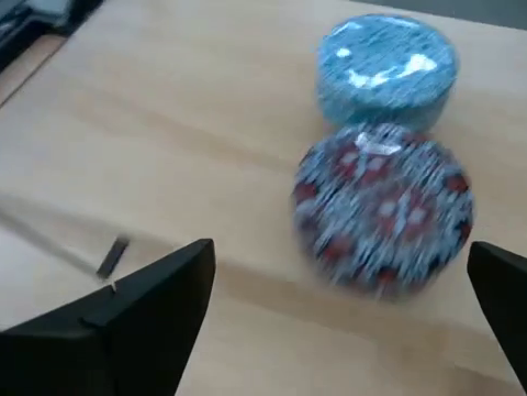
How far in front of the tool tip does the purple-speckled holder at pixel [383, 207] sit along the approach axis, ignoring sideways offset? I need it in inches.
0.6in

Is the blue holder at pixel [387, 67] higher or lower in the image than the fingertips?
Higher

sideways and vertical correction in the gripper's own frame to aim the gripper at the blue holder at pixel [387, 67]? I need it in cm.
Right 2.0cm, up 5.4cm

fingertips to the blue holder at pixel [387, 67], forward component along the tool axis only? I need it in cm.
6.1cm

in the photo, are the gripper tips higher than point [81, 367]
Yes

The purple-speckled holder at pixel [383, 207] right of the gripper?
Yes

